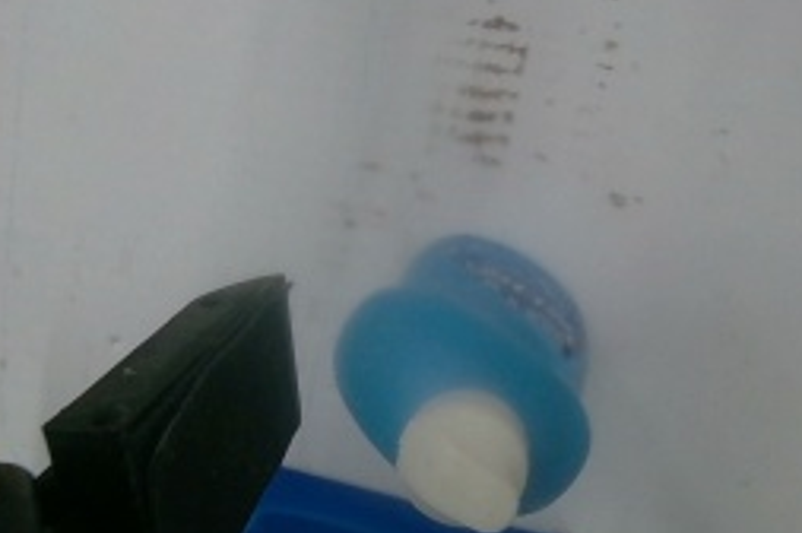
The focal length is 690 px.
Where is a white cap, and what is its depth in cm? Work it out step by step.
Pixel: (464, 442)
Opposite edges: (447, 523), (480, 390)
Size in the image = √((480 - 447)² + (523 - 390)²) = 137 px
Real size ≈ 3.3 cm
Distance from the camera = focal length · real size / size in the image = 690 · 3.3 / 137 = 16.6 cm
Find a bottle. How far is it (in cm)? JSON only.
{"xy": [464, 344], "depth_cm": 19.7}
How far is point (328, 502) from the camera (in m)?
0.354
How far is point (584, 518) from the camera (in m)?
0.374
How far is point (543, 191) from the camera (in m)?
0.349
